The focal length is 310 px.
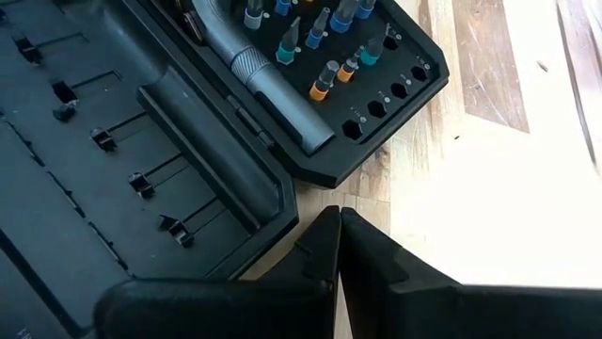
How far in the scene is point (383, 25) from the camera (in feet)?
0.436

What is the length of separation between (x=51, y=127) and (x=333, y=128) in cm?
8.8

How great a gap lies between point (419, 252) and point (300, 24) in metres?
0.104

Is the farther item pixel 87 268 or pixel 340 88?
pixel 340 88

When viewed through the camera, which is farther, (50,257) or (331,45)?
(331,45)

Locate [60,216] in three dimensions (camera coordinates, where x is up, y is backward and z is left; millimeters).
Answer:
(-12, -84, 68)

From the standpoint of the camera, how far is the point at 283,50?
0.112 meters

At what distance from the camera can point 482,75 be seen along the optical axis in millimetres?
174

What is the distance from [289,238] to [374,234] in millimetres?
38

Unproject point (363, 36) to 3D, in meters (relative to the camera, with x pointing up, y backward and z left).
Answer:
(0.057, -0.128, -0.025)

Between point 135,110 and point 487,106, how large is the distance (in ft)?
0.561

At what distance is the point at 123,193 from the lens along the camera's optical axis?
89 mm

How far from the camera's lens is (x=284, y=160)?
0.101 meters

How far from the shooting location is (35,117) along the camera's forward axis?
90 millimetres

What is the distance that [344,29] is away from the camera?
0.408 feet

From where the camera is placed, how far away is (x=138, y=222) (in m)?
0.088

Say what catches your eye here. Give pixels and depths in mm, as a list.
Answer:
- black tool case (216, 179): 96 mm
- grey driver handle (273, 94): 103 mm

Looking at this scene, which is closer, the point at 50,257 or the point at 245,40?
the point at 50,257
